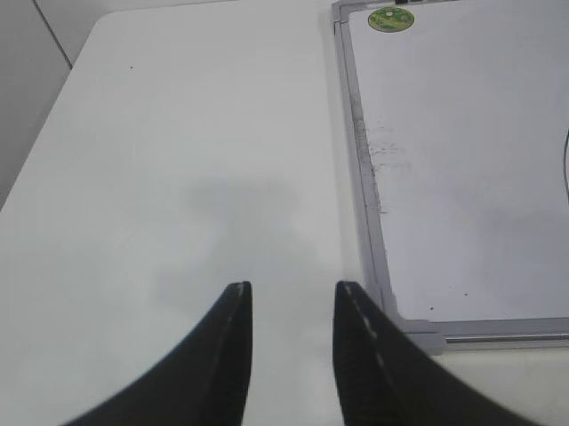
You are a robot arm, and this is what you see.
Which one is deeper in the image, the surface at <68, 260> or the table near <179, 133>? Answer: The table near <179, 133>
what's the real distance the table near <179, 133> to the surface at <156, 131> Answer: 2.6 centimetres
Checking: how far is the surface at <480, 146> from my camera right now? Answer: 39.6 centimetres
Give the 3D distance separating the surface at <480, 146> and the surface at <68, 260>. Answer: 37.5 centimetres
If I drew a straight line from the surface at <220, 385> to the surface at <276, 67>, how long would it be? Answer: 47.7 centimetres
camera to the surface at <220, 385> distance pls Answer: 7.5 centimetres
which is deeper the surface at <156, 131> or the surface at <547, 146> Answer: The surface at <156, 131>
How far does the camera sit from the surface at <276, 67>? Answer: 51.5 centimetres
